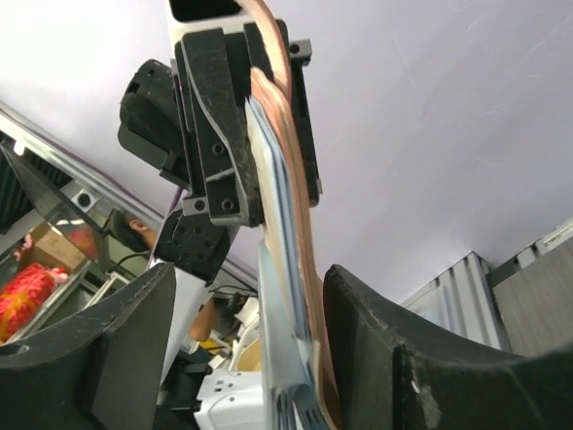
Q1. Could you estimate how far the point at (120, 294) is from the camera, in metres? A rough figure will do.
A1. Roughly 0.11 metres from the viewpoint.

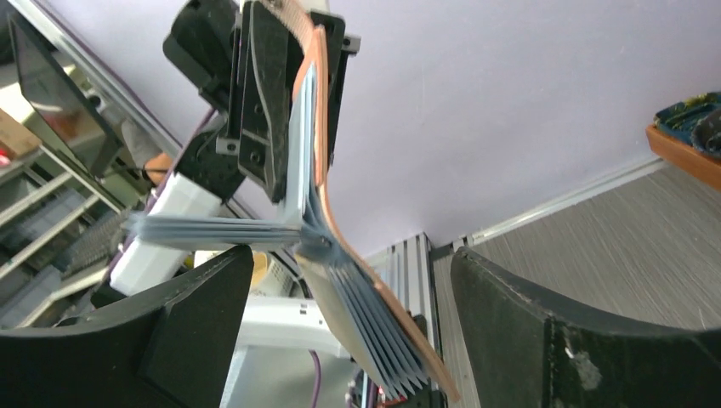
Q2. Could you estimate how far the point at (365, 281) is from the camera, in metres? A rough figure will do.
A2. Roughly 0.13 metres from the viewpoint.

